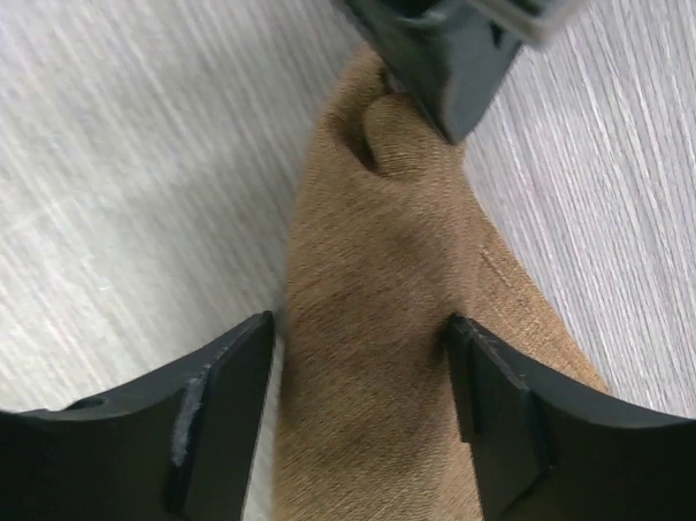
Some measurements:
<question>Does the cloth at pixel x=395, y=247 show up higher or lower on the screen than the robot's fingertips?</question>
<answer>In the 2D image, the cloth at pixel x=395, y=247 appears higher than the robot's fingertips.</answer>
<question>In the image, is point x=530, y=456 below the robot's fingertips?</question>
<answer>Yes.</answer>
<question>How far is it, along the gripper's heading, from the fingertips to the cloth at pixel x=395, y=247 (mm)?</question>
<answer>That'd be 11 mm.</answer>
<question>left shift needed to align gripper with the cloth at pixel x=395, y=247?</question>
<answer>No.</answer>
